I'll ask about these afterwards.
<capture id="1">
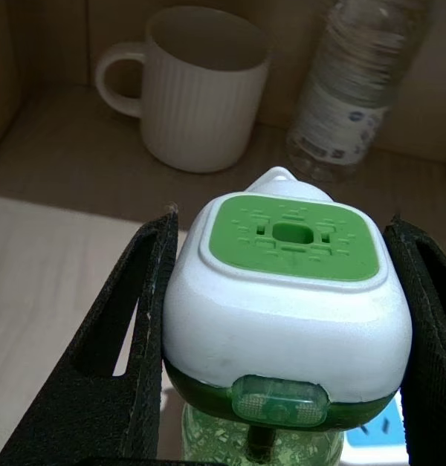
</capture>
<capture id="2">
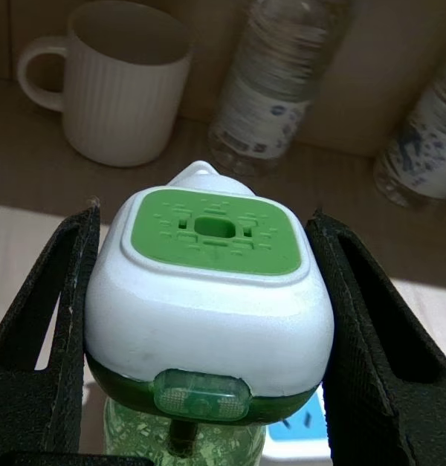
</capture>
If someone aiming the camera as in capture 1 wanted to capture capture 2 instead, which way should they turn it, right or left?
right
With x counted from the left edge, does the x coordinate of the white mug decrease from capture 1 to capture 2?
yes
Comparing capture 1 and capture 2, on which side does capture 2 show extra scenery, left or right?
right
